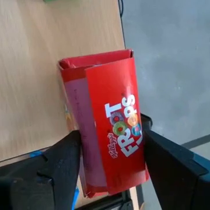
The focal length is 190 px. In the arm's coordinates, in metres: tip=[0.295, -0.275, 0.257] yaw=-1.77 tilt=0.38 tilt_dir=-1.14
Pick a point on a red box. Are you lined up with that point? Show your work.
Red box: at (110, 128)
Spot straight below the gripper: (114, 137)
Offset right in the picture ≈ -0.009 m
Offset up in the picture ≈ 0.009 m
Picture right, in the arm's axes = (cos(yaw), sin(yaw)) = (cos(-1.77), sin(-1.77)) = (-0.198, -0.980)
Picture up, in the arm's axes = (-sin(yaw), cos(yaw)) = (0.980, -0.198)
Move = offset right · picture right + offset up · picture up = -0.009 · (-0.198, -0.980) + 0.009 · (0.980, -0.198) = (0.011, 0.007) m
New position = tip + move = (0.295, -0.275) + (0.011, 0.007) = (0.306, -0.268) m
Length of the move = √(0.011² + 0.007²) = 0.013 m
Lined up (within 0.02 m)? 0.013 < 0.02, so yes
